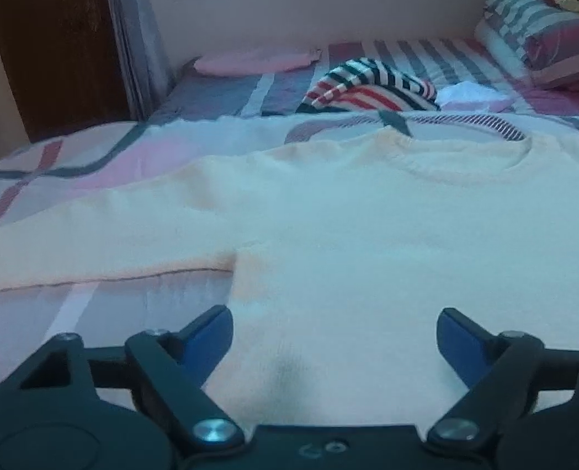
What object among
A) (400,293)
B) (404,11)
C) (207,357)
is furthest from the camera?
(404,11)

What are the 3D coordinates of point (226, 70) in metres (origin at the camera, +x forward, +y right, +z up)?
(1.560, -0.266, 0.657)

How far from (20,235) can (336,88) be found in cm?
72.2

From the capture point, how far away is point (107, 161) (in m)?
0.443

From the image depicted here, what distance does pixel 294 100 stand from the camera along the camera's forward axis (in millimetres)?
1243

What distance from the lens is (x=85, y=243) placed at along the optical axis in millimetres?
319

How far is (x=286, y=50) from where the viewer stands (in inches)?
63.70

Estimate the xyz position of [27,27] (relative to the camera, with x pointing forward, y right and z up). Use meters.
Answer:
(1.730, -1.498, 1.104)

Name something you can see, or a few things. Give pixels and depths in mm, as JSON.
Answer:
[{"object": "bed cover", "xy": [72, 173], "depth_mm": 429}, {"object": "cream long-sleeved sweater", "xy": [458, 239], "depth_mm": 269}, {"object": "striped garment", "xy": [369, 92], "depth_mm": 836}]

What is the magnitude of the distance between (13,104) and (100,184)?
7.656 ft

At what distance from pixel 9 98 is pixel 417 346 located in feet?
8.772

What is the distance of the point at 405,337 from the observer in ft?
0.704

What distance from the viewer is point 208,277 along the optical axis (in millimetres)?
275

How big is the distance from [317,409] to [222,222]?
172mm

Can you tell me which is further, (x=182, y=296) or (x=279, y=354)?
(x=182, y=296)

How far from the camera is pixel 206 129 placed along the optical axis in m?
0.479

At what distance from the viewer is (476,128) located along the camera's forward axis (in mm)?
399

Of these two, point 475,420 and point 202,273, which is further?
point 202,273
